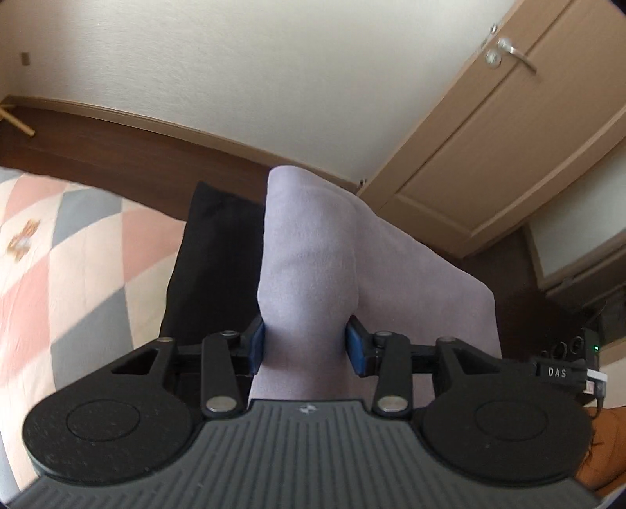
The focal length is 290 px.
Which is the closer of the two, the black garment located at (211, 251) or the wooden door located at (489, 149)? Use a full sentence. Between the wooden door located at (489, 149) and the black garment located at (211, 251), the nearer to the camera turns out to be the black garment.
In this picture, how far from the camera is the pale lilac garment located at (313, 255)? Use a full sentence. The camera is separated from the pale lilac garment located at (313, 255) by 0.129 m.
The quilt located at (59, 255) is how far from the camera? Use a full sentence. From the lens, the quilt located at (59, 255) is about 0.314 m away.
